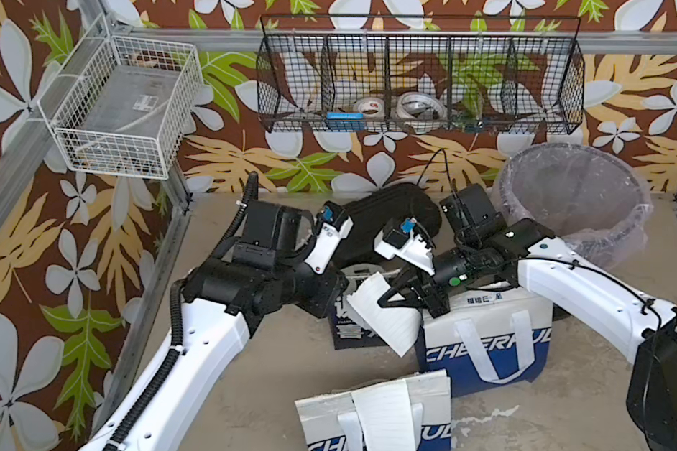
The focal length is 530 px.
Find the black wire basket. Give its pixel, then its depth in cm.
(365, 75), 99.5 cm
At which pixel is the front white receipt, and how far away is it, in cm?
(384, 412), 67.8 cm
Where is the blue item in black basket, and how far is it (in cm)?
(337, 120), 91.5 cm
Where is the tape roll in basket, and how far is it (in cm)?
(421, 110), 99.4 cm
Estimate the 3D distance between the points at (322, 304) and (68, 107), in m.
0.507
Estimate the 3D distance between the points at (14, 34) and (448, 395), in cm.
78.1
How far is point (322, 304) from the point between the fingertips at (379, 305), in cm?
12.6
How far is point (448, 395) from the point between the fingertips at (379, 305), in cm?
18.6
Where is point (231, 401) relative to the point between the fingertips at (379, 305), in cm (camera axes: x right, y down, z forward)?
-26.5, 18.1, 11.5
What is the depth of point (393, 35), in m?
0.927
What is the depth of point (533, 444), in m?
0.877
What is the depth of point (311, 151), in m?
1.180
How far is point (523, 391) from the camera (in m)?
0.923
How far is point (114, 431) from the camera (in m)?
0.428
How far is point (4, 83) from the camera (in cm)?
71.8
